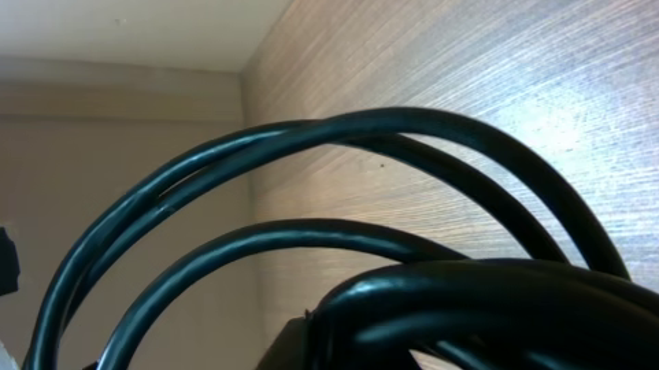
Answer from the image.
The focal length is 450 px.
The distance between the lens and the surface at (621, 114) is 25.8 centimetres.
From the viewpoint of this photo, the surface at (350, 313) is 8.9 centimetres away.
The camera sees the surface at (69, 0) at a depth of 62.8 centimetres.
The camera is separated from the surface at (122, 363) by 10.7 centimetres.
The distance from the camera to the surface at (277, 185) comes out to 79.7 centimetres.
